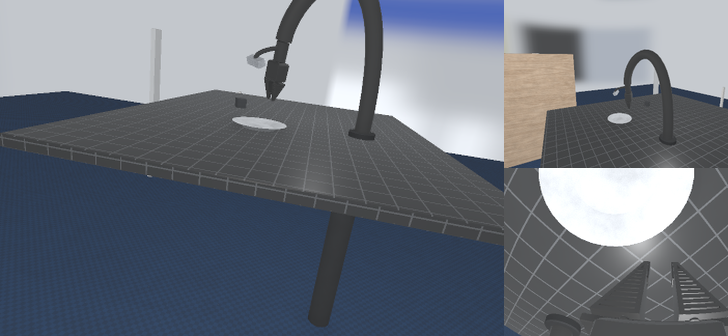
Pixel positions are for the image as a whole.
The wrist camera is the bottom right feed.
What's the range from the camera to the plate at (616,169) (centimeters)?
16.9 centimeters.

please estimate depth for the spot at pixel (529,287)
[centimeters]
30.8 centimeters.

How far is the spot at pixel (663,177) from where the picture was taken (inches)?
6.5 inches.

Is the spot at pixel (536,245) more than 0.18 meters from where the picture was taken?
Yes.

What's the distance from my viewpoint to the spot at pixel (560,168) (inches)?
6.6 inches.

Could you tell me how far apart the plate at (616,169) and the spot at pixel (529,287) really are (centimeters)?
28.2 centimeters.

